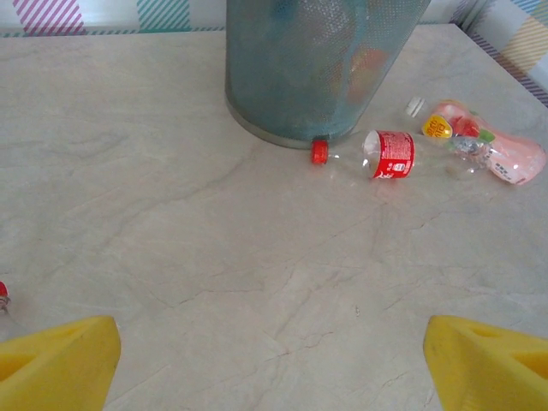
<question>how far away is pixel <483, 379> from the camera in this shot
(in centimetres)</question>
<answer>7.0 cm</answer>
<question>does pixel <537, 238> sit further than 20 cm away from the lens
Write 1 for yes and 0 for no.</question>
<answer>1</answer>
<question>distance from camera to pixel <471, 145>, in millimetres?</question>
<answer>483 mm</answer>
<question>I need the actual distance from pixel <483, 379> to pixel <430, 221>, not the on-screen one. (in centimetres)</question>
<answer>41.1 cm</answer>
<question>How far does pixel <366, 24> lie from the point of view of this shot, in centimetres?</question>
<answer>32.5 cm</answer>
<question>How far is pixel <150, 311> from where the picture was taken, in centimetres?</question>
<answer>32.0 cm</answer>
